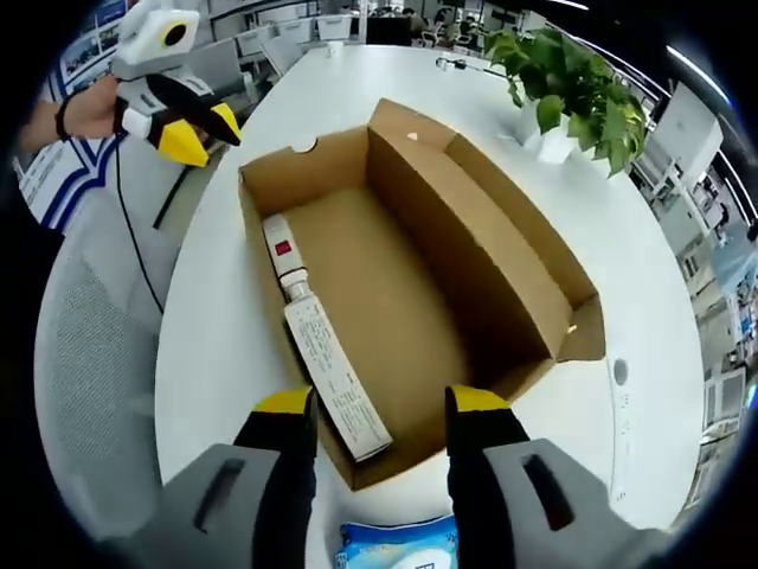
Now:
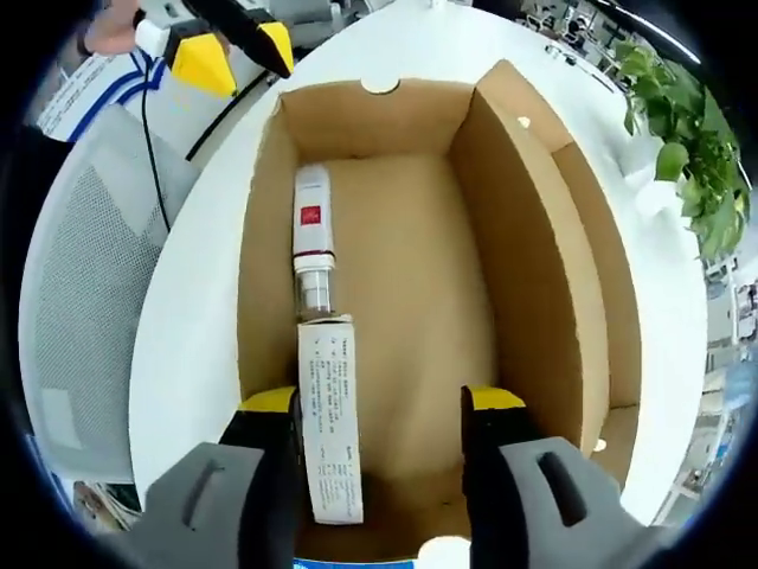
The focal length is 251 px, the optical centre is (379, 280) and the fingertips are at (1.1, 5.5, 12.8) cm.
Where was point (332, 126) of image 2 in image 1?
[279, 184]
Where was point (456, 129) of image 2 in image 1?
[365, 161]
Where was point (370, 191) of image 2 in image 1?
[318, 224]
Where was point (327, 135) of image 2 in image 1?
[277, 193]
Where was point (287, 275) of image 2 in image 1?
[278, 290]
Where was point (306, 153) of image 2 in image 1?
[265, 209]
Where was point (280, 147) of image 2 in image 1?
[249, 208]
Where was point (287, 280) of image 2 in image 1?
[279, 293]
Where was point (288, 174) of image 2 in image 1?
[258, 225]
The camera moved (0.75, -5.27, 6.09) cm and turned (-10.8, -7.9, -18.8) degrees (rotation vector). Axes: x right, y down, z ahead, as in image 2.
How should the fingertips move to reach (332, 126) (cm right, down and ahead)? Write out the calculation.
Match in image 1: (279, 184)
Lens distortion: too large to triangulate
Depth ~ 17.0 cm
Right of the camera ~ -3.8 cm
Down from the camera ~ -12.3 cm
Offset = (right, down, depth) - fingertips = (-3.8, -12.3, 17.0) - (1.1, 5.5, 12.8) = (-4.9, -17.8, 4.2) cm
Between the fingers? no
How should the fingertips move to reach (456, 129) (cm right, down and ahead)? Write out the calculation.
Match in image 1: (365, 161)
Lens distortion: too large to triangulate
Depth ~ 18.5 cm
Right of the camera ~ 6.8 cm
Down from the camera ~ -13.3 cm
Offset = (right, down, depth) - fingertips = (6.8, -13.3, 18.5) - (1.1, 5.5, 12.8) = (5.7, -18.8, 5.7) cm
Between the fingers? no
